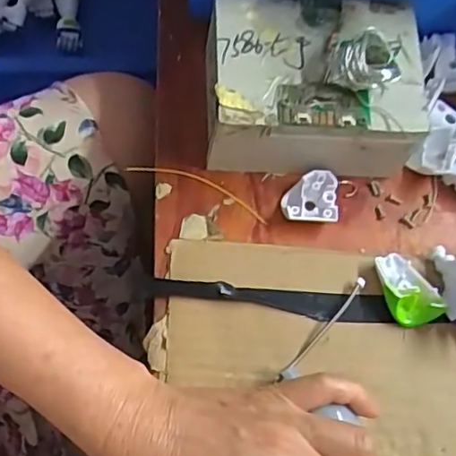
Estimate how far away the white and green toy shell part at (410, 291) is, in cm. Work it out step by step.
Edge pixels: (394, 253), (422, 326)
Real span ≈ 4.5 cm
Span in pixels = √((422 − 394)² + (326 − 253)²) = 78 px
Focal length ≈ 590 px
Depth = focal length × real span ÷ span in pixels = 590 × 4.5 ÷ 78 = 34.0 cm
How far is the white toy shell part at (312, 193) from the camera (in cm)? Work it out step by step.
Edge pixels: (279, 204), (337, 204)
Real span ≈ 3.6 cm
Span in pixels = 337 − 279 = 58 px
Depth = focal length × real span ÷ span in pixels = 590 × 3.6 ÷ 58 = 36.6 cm
